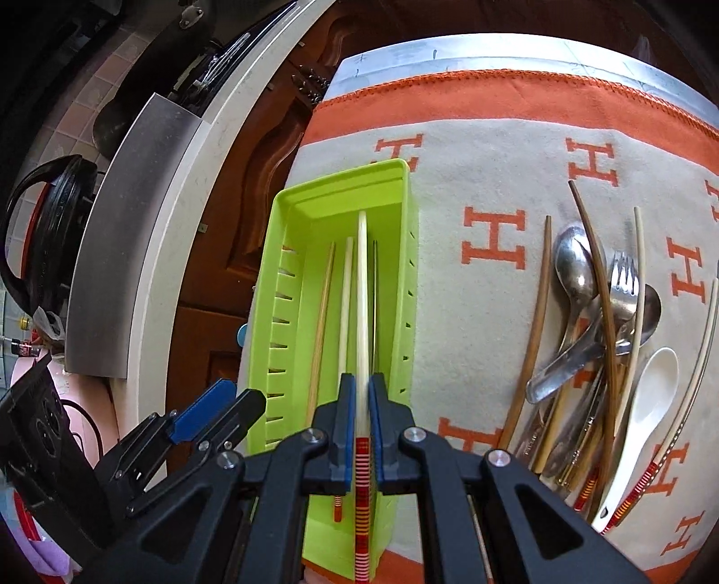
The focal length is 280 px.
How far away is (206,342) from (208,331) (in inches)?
0.56

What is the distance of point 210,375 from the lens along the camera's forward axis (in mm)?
322

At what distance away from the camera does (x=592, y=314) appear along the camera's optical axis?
0.421 feet

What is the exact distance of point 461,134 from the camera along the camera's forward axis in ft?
0.617

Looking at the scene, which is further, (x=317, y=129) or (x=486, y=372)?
(x=317, y=129)

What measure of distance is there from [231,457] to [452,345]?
0.146 metres

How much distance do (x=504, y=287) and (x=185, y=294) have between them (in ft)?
1.045

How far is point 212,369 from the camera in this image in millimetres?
323

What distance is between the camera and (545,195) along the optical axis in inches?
5.98

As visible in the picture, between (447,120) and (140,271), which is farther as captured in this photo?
(140,271)

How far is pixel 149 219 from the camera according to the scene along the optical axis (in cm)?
24.2

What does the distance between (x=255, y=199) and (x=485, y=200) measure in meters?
0.299

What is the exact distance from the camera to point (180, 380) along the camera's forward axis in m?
0.281

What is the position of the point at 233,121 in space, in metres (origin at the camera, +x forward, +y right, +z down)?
(0.247, -0.153, -0.226)

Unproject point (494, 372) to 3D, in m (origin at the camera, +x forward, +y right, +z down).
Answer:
(0.156, 0.085, 0.040)

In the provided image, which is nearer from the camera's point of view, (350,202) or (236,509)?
(236,509)

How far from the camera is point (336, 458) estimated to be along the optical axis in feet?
0.232
